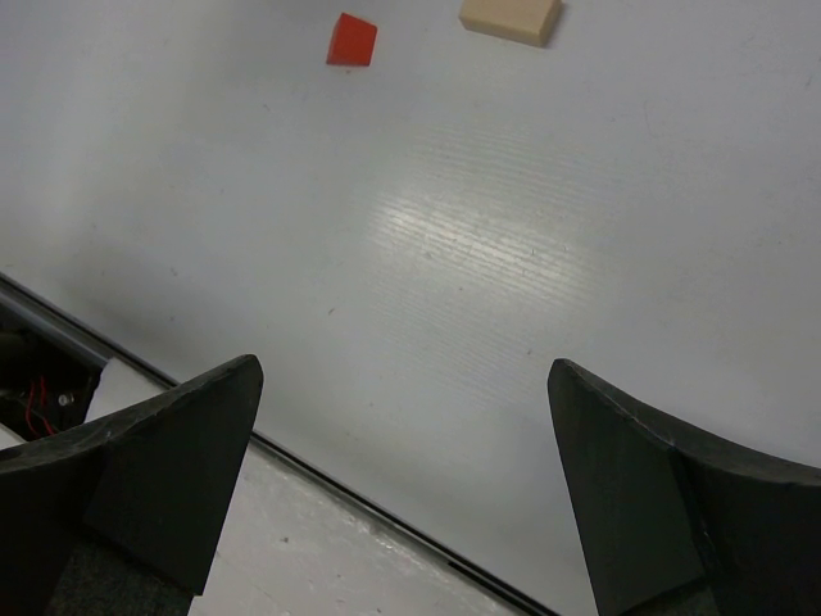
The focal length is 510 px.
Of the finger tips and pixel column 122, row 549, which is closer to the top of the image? The finger tips
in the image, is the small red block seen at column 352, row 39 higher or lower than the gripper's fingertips Higher
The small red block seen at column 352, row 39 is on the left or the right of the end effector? Left
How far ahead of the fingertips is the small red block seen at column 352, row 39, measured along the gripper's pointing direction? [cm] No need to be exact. 30 cm
